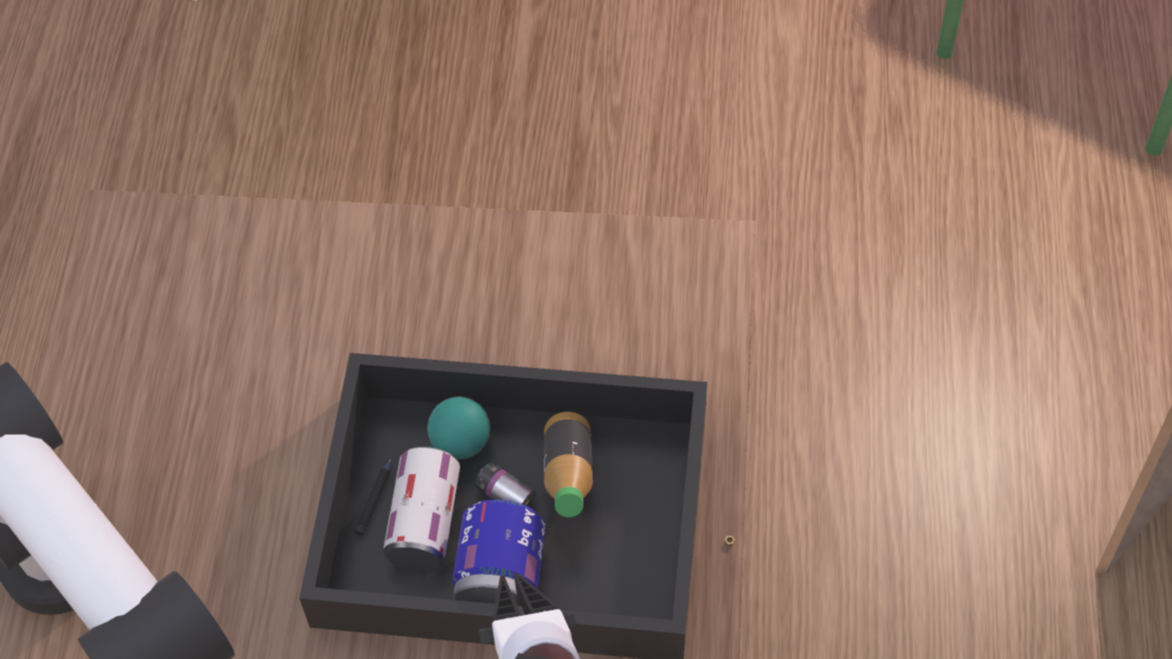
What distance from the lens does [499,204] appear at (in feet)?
10.183

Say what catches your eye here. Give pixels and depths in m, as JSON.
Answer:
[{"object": "ball", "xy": [459, 427], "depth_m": 2.115}, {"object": "battery", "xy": [504, 486], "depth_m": 2.111}]

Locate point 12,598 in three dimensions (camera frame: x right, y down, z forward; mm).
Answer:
(-617, 289, 2082)

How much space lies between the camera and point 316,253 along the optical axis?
7.630ft

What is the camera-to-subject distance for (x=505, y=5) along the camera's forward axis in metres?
3.331

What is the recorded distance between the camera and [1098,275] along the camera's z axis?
9.847 ft

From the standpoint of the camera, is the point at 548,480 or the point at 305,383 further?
the point at 305,383

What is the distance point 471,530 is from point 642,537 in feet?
0.651

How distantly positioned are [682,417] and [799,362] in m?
0.788

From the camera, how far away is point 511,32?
329.7 cm

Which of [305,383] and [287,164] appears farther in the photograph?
[287,164]

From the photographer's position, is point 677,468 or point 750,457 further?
point 750,457

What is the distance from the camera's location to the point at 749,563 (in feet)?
9.038

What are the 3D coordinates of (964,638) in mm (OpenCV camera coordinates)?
(525, 429, 2685)

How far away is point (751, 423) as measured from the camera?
2.877m

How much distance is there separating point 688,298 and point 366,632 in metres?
0.549

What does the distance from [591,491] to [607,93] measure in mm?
1221

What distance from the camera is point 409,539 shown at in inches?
80.39
